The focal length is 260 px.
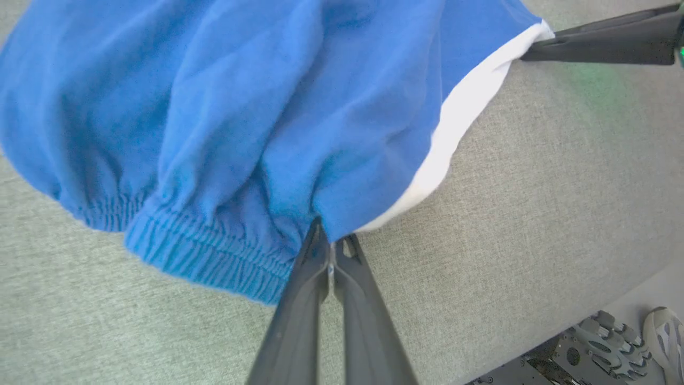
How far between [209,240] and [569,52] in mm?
239

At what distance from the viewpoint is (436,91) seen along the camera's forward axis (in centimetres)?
14.2

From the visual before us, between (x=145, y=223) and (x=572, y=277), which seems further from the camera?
(x=572, y=277)

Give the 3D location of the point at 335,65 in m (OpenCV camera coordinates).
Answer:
(-0.003, -0.066, 0.124)

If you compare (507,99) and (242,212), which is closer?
(242,212)

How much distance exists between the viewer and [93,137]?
0.10 meters

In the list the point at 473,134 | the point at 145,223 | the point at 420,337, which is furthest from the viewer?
the point at 473,134

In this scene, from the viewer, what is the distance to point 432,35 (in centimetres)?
13.4

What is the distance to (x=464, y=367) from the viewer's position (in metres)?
0.16

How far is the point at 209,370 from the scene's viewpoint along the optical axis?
0.395ft

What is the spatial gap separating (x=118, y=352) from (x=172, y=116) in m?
0.11

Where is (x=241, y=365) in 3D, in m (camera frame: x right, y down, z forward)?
(-0.048, 0.078, 0.124)

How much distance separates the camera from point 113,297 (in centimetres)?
11.6

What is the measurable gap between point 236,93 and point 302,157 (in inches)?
1.33

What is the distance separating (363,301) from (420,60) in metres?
0.12

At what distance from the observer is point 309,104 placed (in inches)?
4.55

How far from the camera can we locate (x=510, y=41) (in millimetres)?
168

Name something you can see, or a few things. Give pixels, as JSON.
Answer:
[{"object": "white shoe", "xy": [662, 337]}]
